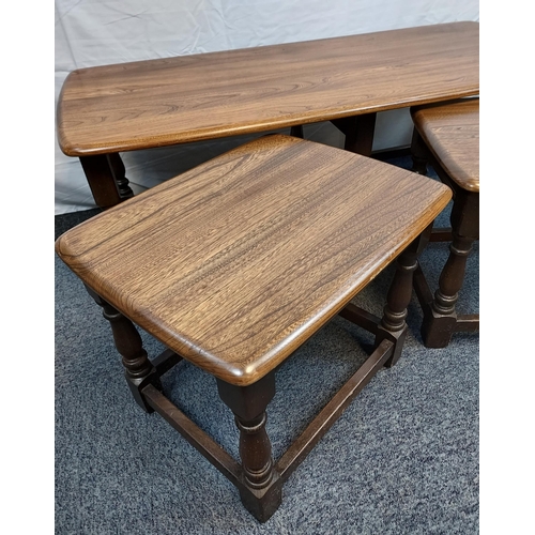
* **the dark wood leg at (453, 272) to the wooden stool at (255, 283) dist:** 51.1cm
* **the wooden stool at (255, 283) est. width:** 51.5cm
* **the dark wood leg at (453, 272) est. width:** 4.3cm
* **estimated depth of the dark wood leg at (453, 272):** 118.2cm
